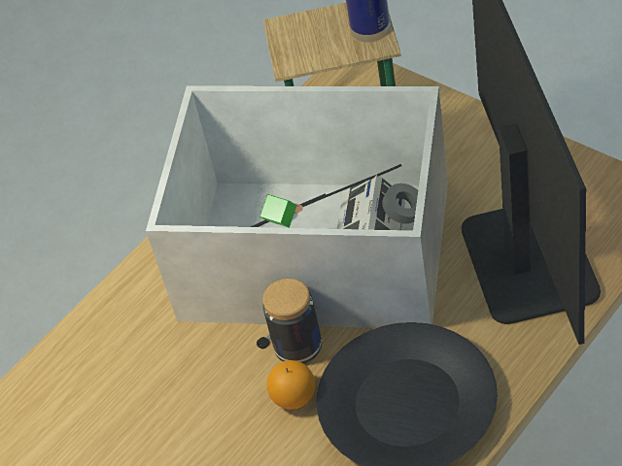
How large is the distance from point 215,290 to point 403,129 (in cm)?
39.4

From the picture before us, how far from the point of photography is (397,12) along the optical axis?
3.78 meters

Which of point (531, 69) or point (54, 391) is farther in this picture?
point (54, 391)

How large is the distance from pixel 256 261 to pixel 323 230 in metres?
0.13

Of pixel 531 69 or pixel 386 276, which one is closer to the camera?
pixel 531 69

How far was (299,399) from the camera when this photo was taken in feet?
6.78

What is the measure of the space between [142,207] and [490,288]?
4.737 feet

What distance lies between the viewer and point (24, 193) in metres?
3.54

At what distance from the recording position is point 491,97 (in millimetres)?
2189

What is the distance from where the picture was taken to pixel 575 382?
116.60 inches

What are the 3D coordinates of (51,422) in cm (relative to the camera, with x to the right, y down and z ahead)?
(-38.9, 28.5, 214.9)

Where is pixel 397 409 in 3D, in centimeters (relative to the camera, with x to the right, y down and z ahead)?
(12.6, 25.6, 207.6)

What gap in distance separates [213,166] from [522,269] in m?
0.55

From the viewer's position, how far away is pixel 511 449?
287.8 centimetres

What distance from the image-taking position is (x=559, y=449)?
2863mm

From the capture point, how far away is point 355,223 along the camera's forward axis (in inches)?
87.09

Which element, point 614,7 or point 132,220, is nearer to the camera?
point 132,220

